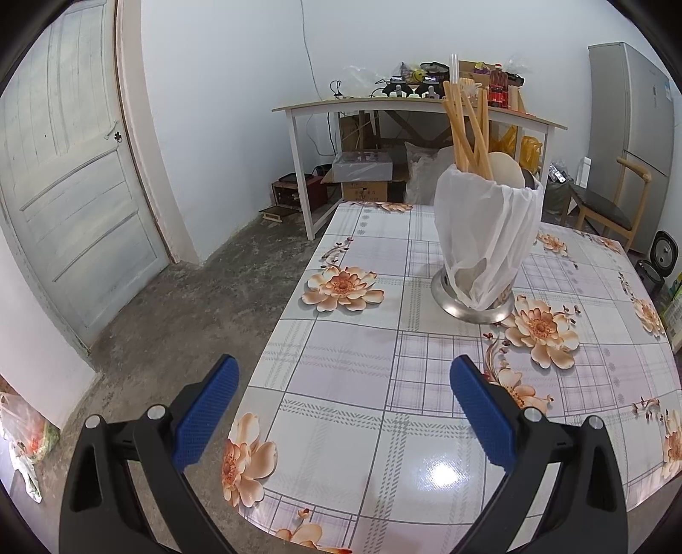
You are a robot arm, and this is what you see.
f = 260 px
### Please tell me whether the floral desk seen at (362, 426) or point (344, 121) is farther from the camera.
point (344, 121)

### Estimate the distance from the camera to point (295, 337).
roughly 29.8 cm

### What's the distance from my viewpoint to point (392, 80)?
roughly 109.9 cm

### So how far is point (529, 112) from the floral desk seen at (362, 426)?
roughly 239.3 cm

### What's the z-distance of point (404, 491) from the camera?
roughly 15.4 cm

